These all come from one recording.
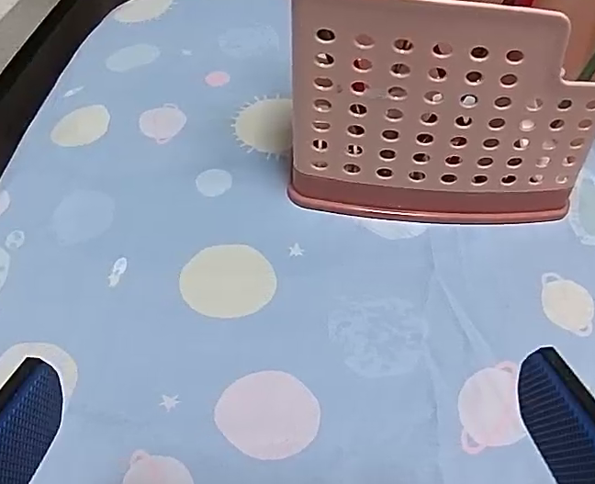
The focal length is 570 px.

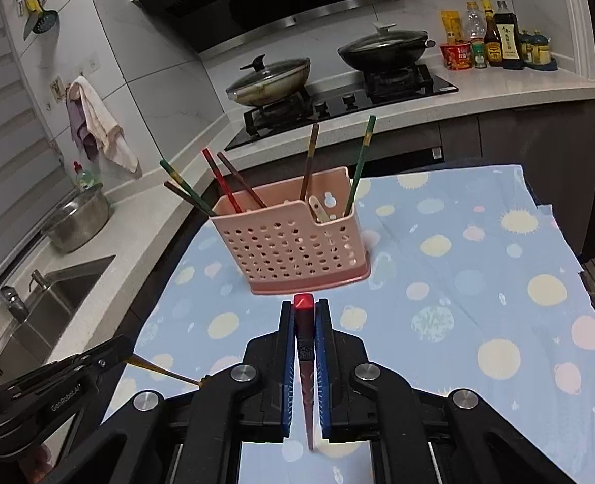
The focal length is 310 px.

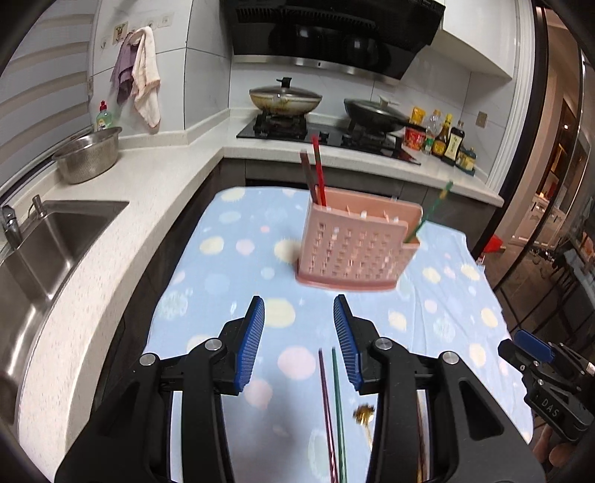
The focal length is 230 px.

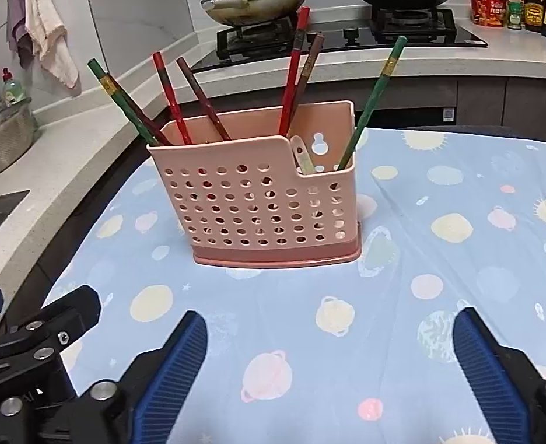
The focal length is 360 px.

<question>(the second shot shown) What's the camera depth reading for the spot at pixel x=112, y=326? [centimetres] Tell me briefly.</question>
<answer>Somewhere near 48.8 centimeters.</answer>
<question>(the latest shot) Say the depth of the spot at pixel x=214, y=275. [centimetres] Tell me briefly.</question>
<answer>Roughly 38.1 centimeters.</answer>
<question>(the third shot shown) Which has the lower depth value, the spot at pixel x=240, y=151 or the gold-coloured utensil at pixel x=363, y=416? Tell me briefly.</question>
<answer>The gold-coloured utensil at pixel x=363, y=416, it seems.</answer>
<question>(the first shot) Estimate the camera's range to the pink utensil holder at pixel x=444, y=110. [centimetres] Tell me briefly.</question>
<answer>The pink utensil holder at pixel x=444, y=110 sits about 28.2 centimeters away.</answer>
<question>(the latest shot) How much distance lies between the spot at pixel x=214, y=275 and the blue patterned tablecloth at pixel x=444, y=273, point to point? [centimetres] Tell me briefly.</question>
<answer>Looks like 23.5 centimeters.</answer>
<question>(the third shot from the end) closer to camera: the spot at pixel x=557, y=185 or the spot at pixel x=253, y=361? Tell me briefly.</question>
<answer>The spot at pixel x=253, y=361 is the nearer one.</answer>
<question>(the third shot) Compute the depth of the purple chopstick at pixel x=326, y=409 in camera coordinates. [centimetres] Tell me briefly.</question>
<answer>Somewhere near 22.1 centimeters.</answer>
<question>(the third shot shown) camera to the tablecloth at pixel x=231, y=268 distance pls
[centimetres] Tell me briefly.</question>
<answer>Estimated at 37.5 centimeters.</answer>
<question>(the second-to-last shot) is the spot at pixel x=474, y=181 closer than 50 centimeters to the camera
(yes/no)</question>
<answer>no</answer>
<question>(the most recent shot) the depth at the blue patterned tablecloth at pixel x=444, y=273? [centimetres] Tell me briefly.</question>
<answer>About 31.5 centimeters.</answer>
